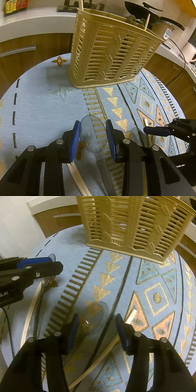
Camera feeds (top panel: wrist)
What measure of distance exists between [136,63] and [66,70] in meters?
0.158

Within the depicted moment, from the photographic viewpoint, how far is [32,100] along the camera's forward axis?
0.498 feet

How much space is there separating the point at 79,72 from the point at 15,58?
0.229 m

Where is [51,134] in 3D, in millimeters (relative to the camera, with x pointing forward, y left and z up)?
(134, 72, -57)

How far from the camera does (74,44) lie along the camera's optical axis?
0.143 metres

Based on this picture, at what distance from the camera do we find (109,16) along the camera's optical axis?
0.139 metres

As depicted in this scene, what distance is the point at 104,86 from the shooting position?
0.713 ft

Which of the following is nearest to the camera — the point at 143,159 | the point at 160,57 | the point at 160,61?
the point at 143,159

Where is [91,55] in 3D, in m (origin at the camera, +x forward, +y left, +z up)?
(0.136, 0.010, 0.063)

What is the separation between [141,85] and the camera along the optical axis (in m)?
0.262

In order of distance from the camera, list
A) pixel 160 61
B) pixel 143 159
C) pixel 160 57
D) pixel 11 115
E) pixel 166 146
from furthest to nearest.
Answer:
pixel 160 61 → pixel 160 57 → pixel 166 146 → pixel 11 115 → pixel 143 159

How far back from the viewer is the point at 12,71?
225 millimetres

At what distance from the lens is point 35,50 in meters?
0.213

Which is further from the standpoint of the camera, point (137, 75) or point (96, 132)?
point (137, 75)

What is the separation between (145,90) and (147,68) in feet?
1.027

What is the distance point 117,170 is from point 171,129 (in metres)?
0.112

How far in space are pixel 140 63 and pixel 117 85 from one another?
3.14 inches

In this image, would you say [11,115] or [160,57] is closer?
[11,115]

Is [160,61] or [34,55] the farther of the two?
[160,61]

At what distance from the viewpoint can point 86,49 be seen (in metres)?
0.124

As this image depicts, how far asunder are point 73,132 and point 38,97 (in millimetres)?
116

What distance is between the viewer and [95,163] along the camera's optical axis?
12.9 cm

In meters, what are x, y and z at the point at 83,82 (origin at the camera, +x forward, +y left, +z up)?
(0.186, 0.029, 0.030)
